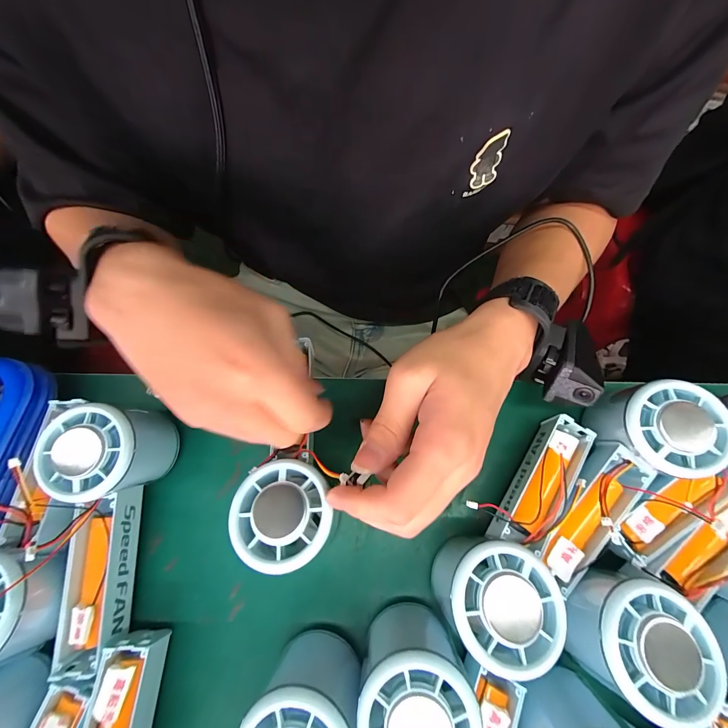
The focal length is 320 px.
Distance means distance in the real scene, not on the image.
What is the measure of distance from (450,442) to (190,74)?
9.25 inches

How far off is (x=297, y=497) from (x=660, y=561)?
0.214 m

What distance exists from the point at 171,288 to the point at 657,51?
276 mm

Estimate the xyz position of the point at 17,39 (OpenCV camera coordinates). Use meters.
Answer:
(-0.182, -0.171, 0.167)

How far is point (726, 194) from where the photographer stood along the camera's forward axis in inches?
14.64

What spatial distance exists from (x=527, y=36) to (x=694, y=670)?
12.27 inches

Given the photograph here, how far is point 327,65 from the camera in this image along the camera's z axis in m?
0.160

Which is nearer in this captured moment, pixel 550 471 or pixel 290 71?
pixel 290 71

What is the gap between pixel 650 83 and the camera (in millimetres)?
173

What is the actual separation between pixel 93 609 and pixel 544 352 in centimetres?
31.8

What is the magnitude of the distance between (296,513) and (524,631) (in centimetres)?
12.7

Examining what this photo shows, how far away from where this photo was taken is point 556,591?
163 millimetres

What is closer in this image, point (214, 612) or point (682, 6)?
point (682, 6)

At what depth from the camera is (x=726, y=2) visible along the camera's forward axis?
0.481 feet

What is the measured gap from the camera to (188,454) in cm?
24.2

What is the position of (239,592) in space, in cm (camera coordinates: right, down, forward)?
(-8.4, 15.4, 21.3)

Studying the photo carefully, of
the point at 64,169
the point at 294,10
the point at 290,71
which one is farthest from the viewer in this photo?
the point at 64,169

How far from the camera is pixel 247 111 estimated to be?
185mm

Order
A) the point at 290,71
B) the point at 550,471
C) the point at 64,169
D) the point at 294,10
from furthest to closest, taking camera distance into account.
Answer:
the point at 64,169 > the point at 550,471 > the point at 290,71 > the point at 294,10

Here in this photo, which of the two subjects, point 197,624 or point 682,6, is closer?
point 682,6

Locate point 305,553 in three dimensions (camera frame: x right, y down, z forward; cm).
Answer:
(-3.1, 10.0, 16.7)

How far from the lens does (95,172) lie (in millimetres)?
234

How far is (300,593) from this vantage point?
0.697 feet
